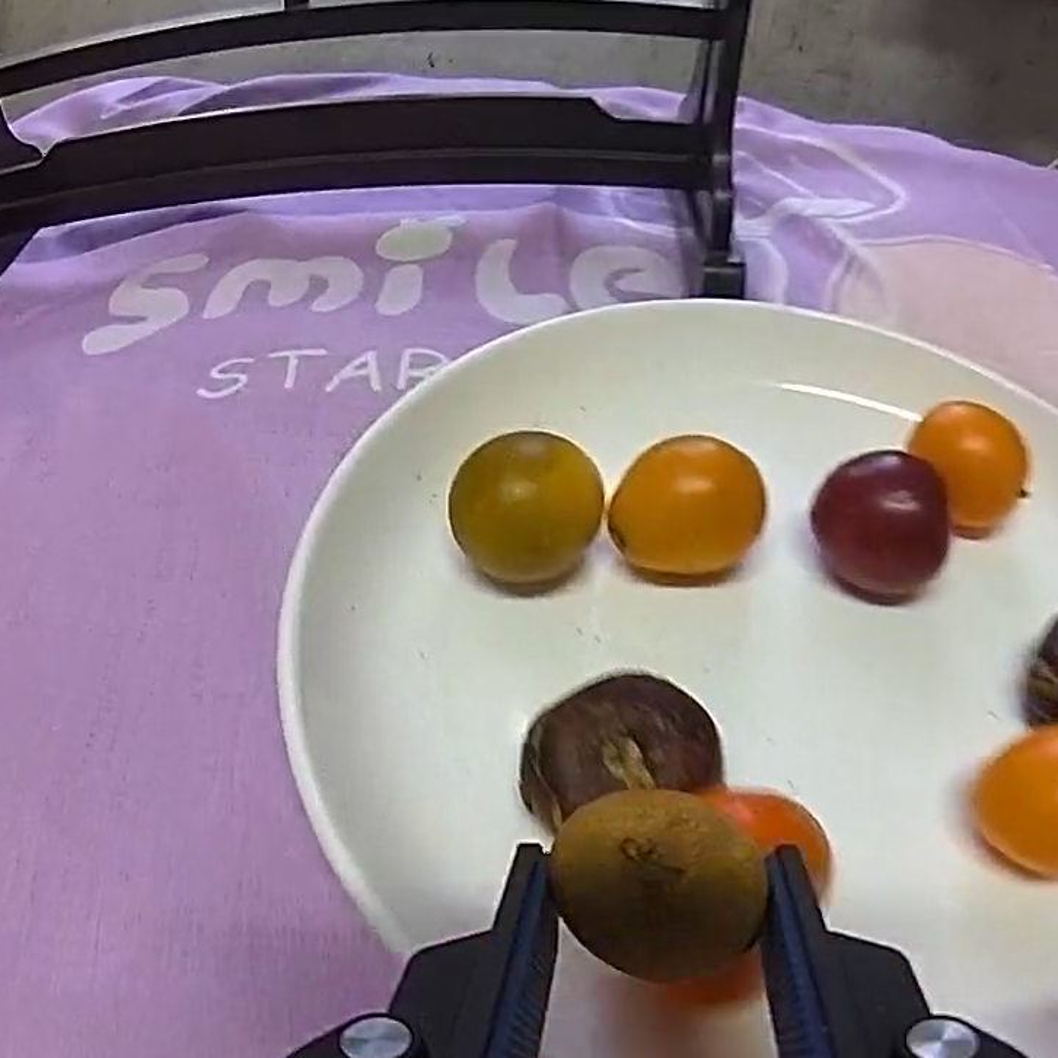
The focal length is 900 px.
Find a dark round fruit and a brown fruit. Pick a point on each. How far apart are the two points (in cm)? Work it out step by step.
Dark round fruit: pixel (882, 512), depth: about 22.3 cm
Brown fruit: pixel (655, 880), depth: about 10.6 cm
Offset across the image: about 8.6 cm
Depth offset = 22.3 - 10.6 = 11.7 cm
Distance = sqrt(offset across the image^2 + depth offset^2) = sqrt(8.6^2 + 11.7^2) = 14.5 cm
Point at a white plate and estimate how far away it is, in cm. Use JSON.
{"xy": [413, 676], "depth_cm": 20.7}
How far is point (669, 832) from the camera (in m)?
0.107
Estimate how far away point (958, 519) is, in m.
0.257
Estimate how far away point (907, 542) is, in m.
0.224
